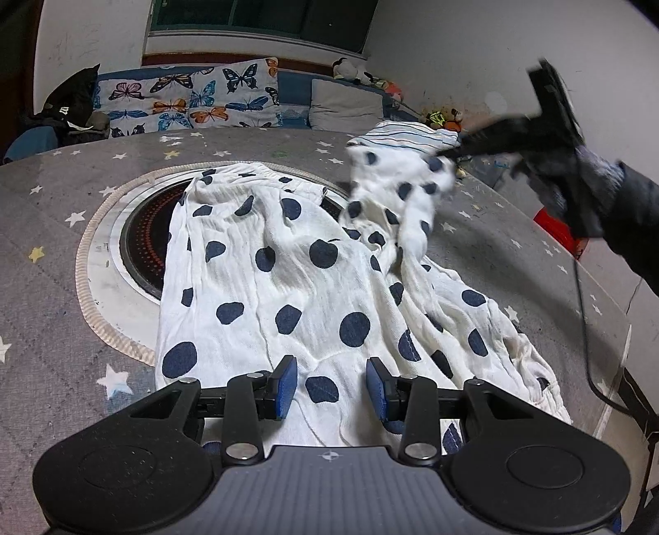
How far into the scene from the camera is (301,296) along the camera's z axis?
7.51 inches

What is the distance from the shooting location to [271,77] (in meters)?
1.553

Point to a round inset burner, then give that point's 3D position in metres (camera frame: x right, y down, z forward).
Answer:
[140, 243], at (-0.156, -0.038, 0.216)

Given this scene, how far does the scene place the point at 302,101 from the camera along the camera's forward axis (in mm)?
1815

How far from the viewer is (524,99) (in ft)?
4.554

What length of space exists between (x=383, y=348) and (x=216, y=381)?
0.306 ft

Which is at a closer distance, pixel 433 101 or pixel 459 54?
pixel 459 54

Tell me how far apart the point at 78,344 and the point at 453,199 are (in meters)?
0.516

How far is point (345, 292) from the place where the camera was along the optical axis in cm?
18.9

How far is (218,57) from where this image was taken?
5.582 ft

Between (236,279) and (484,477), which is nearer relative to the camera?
(484,477)

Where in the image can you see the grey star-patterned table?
[41, 288]

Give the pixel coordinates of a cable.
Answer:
(585, 329)

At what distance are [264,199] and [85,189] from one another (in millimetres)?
230

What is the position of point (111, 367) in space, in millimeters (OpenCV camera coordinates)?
(-123, 43, 137)

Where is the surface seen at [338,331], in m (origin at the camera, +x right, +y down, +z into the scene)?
(0.004, 0.024, 0.173)

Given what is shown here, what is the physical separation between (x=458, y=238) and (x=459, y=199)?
0.164 meters

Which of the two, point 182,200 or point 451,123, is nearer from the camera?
point 182,200

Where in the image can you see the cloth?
(403,194)

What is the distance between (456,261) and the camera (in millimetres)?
311

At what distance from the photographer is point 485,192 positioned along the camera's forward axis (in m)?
0.579
